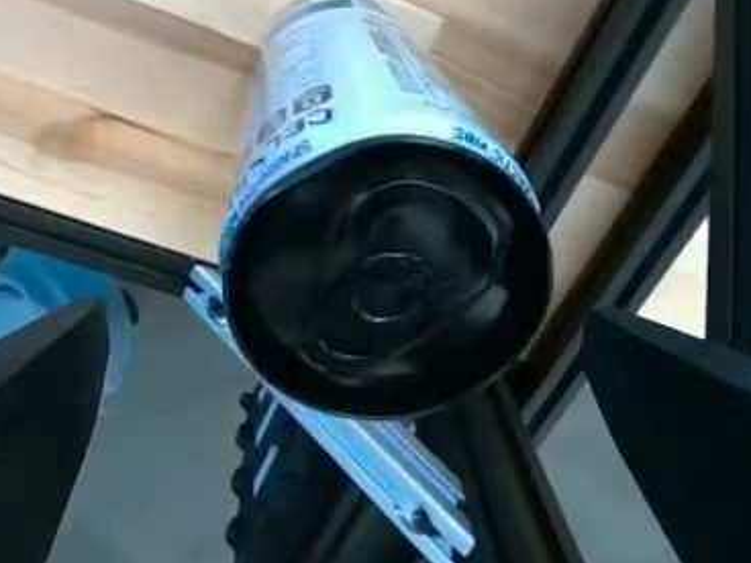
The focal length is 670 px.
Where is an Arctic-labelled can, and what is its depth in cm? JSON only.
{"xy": [382, 249], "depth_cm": 11.3}
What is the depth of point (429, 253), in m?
0.114
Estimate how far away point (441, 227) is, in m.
0.113
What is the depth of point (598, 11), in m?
0.249
